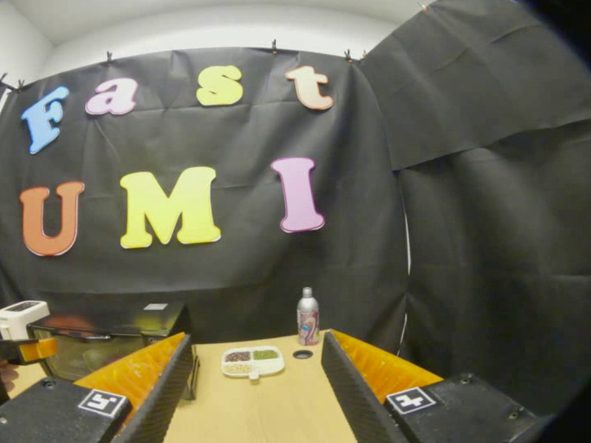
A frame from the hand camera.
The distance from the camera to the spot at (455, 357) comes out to 674 mm.
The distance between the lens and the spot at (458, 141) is 709 mm.
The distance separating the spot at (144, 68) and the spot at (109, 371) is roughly 1278 mm.
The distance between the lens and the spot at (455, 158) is 736 mm.
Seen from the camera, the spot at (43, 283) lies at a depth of 591 mm.
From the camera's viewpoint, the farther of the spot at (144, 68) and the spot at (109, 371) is the spot at (144, 68).
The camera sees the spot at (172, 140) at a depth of 834 mm.
